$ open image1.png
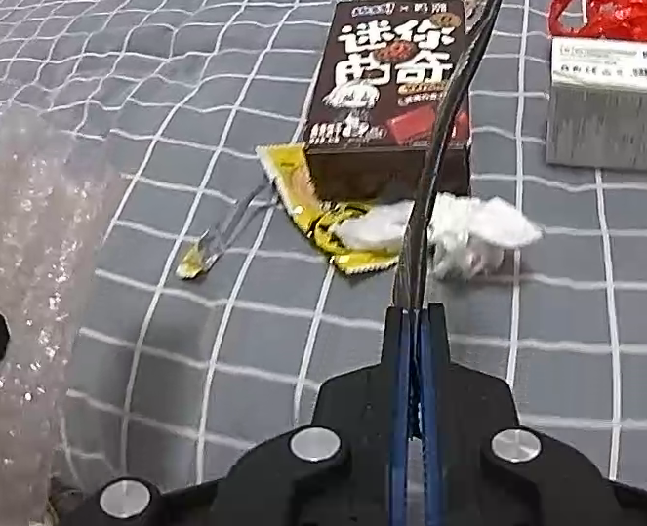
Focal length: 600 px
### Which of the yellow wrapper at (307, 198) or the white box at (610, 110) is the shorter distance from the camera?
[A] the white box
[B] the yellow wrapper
A

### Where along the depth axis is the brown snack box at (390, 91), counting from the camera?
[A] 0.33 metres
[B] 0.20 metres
A

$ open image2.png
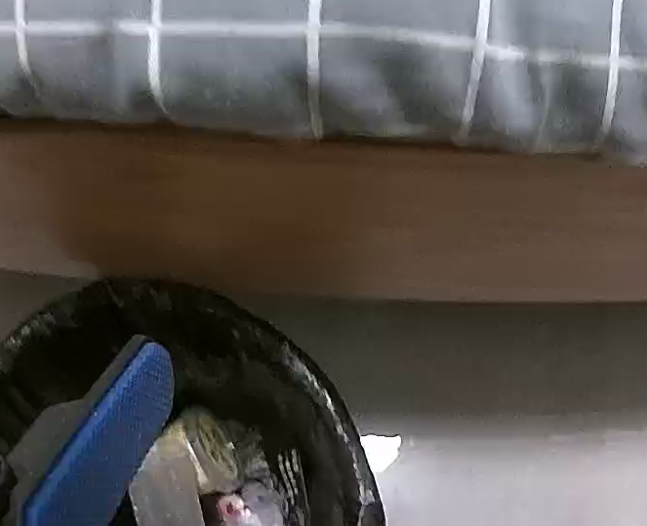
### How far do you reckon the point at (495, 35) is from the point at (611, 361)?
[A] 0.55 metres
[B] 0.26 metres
A

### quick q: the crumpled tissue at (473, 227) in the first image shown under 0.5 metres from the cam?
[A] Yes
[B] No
A

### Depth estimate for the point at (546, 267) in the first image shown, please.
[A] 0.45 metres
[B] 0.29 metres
B

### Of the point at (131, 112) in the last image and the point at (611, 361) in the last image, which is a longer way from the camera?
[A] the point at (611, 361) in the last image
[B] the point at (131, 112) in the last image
A

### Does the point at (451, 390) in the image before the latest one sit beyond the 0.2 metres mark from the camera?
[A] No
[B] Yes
A

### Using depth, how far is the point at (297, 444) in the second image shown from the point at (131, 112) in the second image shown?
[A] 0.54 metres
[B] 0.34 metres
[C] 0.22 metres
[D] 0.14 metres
B

